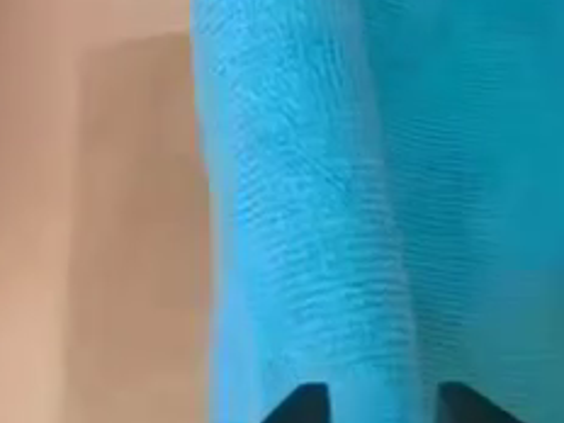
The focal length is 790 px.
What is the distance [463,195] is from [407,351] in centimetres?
7.6

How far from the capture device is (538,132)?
196 millimetres

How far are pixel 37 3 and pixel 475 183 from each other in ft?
0.59

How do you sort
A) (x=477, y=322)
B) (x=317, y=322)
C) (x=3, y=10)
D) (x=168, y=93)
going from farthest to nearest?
(x=3, y=10)
(x=168, y=93)
(x=477, y=322)
(x=317, y=322)

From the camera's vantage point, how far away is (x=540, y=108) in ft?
0.65

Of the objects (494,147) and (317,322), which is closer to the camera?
(317,322)

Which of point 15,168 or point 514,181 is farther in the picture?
point 15,168

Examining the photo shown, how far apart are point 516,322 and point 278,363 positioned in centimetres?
7.7

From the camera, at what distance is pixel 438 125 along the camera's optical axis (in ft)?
0.64

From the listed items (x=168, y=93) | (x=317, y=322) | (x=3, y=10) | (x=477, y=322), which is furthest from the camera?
(x=3, y=10)

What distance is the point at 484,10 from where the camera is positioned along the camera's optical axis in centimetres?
20.4

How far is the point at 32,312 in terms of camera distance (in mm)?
246

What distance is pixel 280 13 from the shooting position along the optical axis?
0.14 meters

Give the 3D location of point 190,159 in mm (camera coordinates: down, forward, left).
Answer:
(-16, 250, 28)

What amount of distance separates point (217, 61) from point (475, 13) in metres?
0.09

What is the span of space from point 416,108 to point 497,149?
2.2cm

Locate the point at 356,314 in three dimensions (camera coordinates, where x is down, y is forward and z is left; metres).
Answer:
(0.017, 0.125, -0.012)

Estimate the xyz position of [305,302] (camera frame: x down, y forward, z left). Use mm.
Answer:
(15, 129, -4)

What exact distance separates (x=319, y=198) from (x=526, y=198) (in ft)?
0.26

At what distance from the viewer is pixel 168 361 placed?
228mm

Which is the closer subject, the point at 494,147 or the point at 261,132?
the point at 261,132

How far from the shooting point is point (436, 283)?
183mm

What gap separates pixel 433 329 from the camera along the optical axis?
17.9 cm
